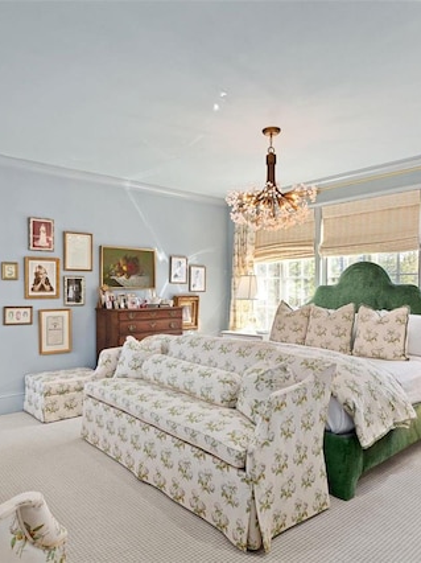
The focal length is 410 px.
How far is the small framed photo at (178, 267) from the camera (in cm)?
587.1
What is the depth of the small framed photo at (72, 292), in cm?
487.1
